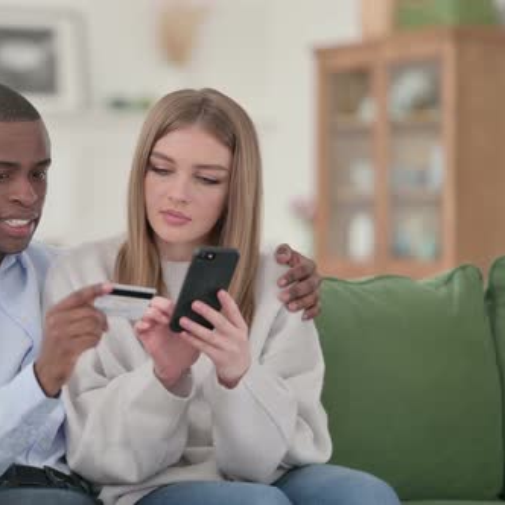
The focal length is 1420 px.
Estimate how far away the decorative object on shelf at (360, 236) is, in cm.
644.9
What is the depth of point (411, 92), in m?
6.102
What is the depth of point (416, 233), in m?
6.066
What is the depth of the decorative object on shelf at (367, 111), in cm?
642.6
